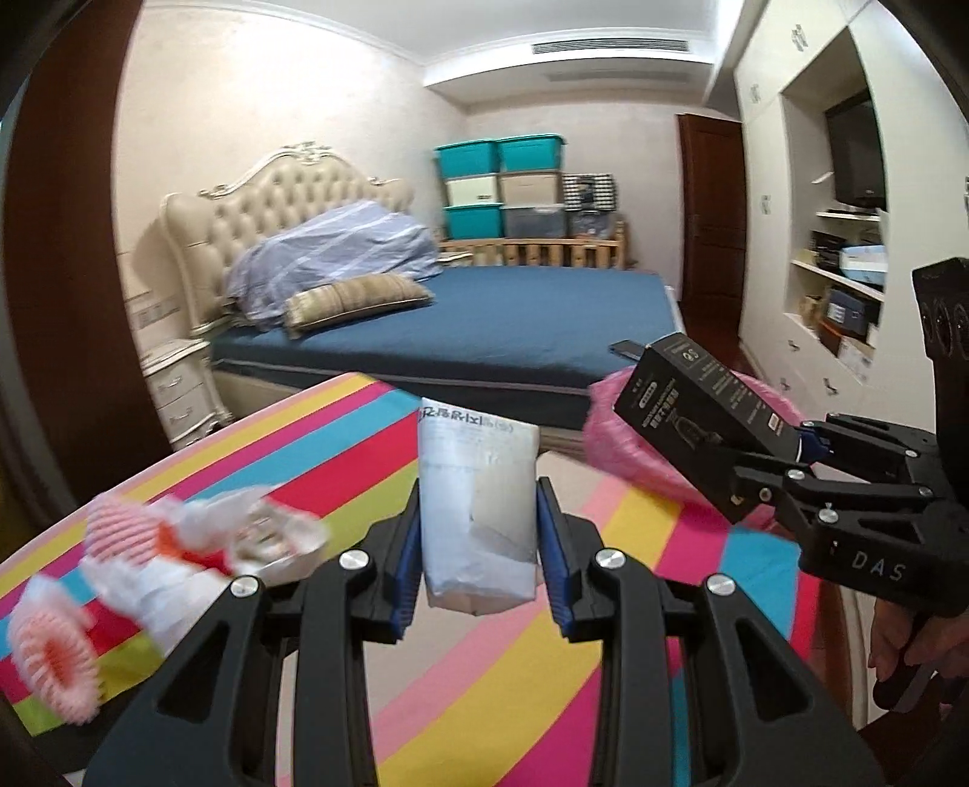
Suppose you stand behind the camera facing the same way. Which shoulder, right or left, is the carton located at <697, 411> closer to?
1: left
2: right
2
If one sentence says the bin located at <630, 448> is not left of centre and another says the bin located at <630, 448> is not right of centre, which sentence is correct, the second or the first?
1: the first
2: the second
1
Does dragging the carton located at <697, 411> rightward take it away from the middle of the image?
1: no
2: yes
2
